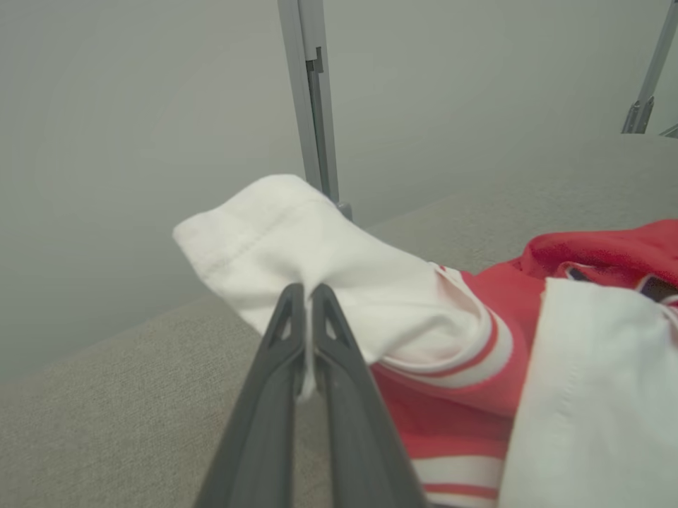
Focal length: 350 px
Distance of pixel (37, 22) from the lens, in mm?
about 342 mm
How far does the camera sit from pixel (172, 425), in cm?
about 19.7 cm
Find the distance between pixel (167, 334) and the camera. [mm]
about 274 mm
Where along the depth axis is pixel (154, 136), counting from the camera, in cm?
about 45.2 cm
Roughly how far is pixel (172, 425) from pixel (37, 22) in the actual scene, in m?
about 0.441 m
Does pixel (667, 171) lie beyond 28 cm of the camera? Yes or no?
yes
